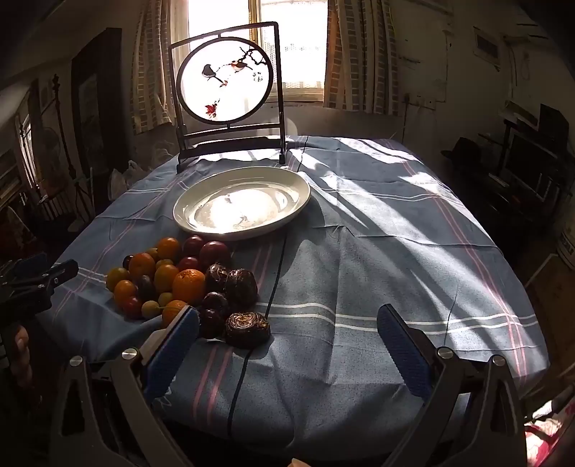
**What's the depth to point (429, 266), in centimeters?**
It's 26.6 cm away.

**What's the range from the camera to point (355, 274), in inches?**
Estimated at 10.7 in.

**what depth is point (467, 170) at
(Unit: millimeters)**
About 863 mm from the camera.

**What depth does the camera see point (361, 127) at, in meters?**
Roughly 1.143 m.

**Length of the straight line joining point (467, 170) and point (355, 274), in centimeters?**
It comes to 115.5 cm.

